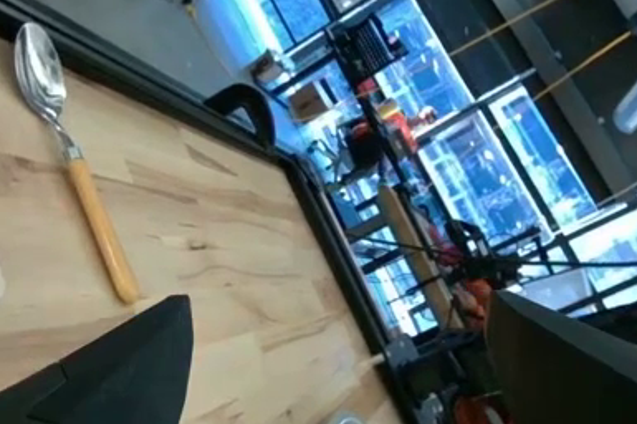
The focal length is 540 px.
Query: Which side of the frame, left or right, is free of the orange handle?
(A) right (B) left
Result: A
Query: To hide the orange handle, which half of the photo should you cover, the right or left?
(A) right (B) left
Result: B
